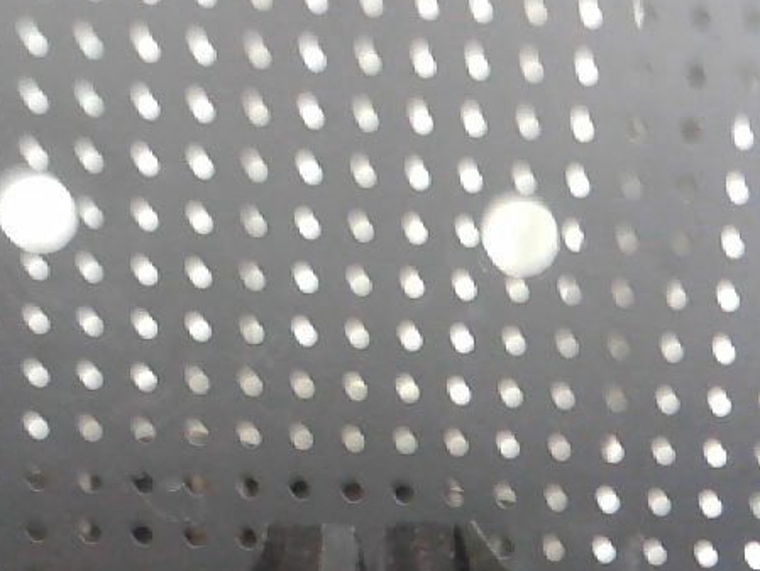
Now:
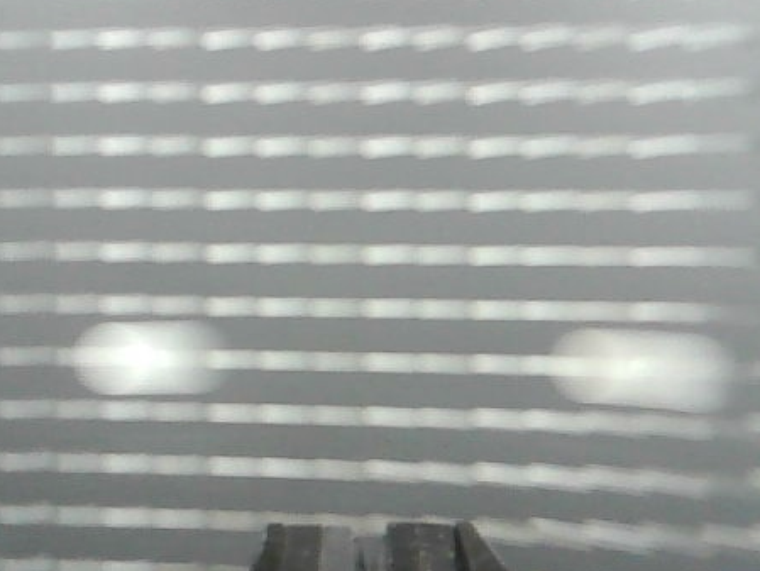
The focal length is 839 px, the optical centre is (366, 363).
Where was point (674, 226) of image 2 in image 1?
[481, 88]
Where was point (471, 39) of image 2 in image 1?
out of view
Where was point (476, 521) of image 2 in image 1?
[291, 373]
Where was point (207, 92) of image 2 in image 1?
out of view
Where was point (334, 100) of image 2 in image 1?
out of view
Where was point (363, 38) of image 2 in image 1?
out of view
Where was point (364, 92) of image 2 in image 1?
out of view
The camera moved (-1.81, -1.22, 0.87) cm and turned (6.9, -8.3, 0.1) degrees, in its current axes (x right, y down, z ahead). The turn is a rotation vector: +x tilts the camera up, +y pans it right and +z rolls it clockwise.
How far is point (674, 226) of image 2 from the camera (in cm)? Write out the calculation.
In image 1: (481, 88)
Lens distortion: small
Without the rotation = (481, 88) rotated by (-6.9, 8.3, -0.1) degrees = (602, 189)
Shift in x = 602 - 674 = -72 px
Pixels from centre = 602 - 366 = 236 px
Depth = (focal length * move right - pixels from centre * move ahead) / shift = (839 * (-1.81) - 236 * 0.87) / (-72) = (-1518.59 - 205.32) / (-72) = -1723.91 / (-72) = 23.9 cm
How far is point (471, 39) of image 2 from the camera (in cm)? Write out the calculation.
In image 1: out of view, so can't triangulate
Depth by eye ~ 24.2 cm
